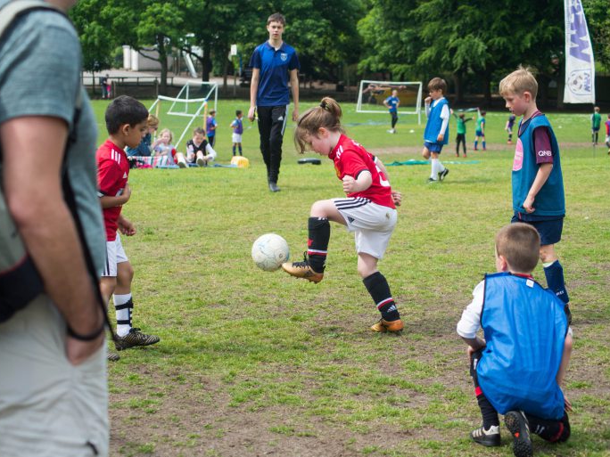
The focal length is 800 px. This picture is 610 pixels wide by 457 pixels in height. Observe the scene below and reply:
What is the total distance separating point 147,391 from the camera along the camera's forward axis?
474 cm

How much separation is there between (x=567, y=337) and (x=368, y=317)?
8.25 ft

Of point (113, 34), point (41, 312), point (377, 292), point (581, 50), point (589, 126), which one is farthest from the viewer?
point (113, 34)

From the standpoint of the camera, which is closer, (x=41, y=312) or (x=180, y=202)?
(x=41, y=312)

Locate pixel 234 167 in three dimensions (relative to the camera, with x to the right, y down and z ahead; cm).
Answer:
(-152, -131, 1736)

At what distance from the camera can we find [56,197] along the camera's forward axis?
1911 millimetres

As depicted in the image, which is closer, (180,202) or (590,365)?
(590,365)

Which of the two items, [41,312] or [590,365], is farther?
[590,365]

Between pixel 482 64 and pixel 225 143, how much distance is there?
24915mm

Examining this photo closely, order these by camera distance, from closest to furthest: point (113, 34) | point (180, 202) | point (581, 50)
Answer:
point (180, 202)
point (581, 50)
point (113, 34)

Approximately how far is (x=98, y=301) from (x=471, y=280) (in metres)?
5.65

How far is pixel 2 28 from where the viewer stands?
188 cm

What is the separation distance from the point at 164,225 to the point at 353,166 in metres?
4.96

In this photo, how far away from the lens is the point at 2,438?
2.03 metres

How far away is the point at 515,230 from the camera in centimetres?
407

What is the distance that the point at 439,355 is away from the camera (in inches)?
211

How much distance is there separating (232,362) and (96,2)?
58.3m

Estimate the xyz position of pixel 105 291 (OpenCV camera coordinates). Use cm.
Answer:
(-131, 42, 528)

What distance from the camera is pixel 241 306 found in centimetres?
662

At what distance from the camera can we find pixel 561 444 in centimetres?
391

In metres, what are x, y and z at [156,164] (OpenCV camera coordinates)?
(-3.53, -1.52, 19.04)

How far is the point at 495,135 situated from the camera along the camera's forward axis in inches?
1329

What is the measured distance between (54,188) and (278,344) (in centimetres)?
386
